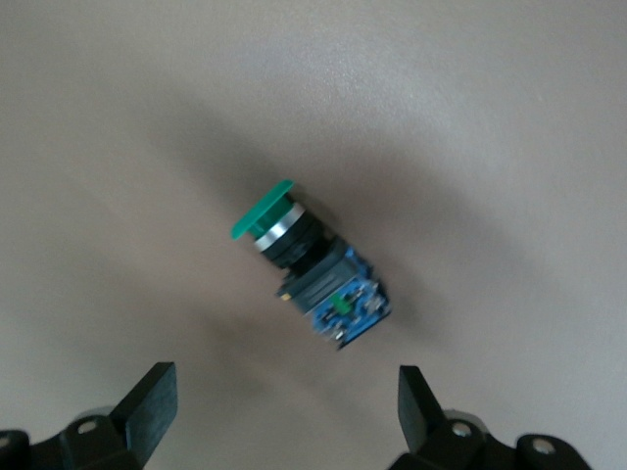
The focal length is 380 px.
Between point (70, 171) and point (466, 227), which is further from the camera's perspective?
point (70, 171)

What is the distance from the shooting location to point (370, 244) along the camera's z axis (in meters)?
0.192

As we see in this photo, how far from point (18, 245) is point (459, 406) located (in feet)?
0.881

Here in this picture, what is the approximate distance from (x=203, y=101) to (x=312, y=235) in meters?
0.086

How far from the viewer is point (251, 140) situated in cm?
18.6

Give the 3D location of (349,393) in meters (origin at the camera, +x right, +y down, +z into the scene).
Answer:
(0.019, 0.089, 0.215)

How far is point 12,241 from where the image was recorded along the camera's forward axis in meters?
0.219

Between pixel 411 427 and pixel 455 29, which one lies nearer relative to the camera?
pixel 411 427

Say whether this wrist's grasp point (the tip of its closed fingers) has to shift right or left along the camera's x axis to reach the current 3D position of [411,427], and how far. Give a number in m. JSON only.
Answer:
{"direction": "right", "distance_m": 0.043}

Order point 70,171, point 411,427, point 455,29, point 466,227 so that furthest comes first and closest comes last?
point 70,171
point 466,227
point 455,29
point 411,427

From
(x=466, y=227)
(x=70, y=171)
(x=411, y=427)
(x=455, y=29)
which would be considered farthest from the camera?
(x=70, y=171)

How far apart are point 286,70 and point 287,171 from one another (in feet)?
0.155

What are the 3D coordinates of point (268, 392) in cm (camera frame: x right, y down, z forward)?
(-2.8, 9.1, 22.2)

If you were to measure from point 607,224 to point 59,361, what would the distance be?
1.035 feet

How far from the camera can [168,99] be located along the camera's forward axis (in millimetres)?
186

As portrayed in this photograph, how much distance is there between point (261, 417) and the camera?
0.227 metres

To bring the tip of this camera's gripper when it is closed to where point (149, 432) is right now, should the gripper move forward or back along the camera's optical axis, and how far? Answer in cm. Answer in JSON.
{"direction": "back", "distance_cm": 3.9}

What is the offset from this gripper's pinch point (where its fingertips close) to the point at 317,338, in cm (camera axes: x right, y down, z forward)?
(1.2, -0.4, 4.5)

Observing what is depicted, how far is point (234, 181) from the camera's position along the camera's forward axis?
193 millimetres

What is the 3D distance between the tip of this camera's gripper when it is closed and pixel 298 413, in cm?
7.4

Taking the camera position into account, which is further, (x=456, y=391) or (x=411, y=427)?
(x=456, y=391)

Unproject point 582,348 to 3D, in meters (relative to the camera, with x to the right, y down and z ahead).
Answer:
(0.135, 0.057, 0.190)

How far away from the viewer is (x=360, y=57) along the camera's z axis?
17.0 centimetres

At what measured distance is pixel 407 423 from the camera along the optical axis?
133mm

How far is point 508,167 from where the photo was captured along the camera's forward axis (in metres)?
0.174

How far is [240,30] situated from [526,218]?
160mm

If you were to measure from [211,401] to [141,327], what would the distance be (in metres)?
0.061
